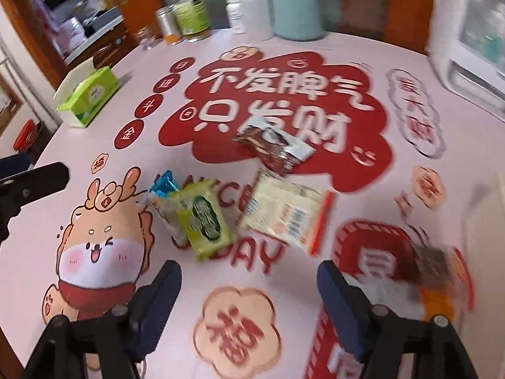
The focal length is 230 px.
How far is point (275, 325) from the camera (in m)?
0.179
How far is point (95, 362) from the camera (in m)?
0.173
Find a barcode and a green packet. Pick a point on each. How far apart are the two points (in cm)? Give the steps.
Barcode: pixel (297, 219), depth ~ 20.7 cm
Green packet: pixel (207, 221), depth ~ 20.6 cm
Offset across the image ~ 8.2 cm
Depth offset = 20.7 - 20.6 = 0.1 cm
Distance = sqrt(offset across the image**2 + depth offset**2) = sqrt(8.2**2 + 0.1**2) = 8.2 cm
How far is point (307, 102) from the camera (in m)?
0.295
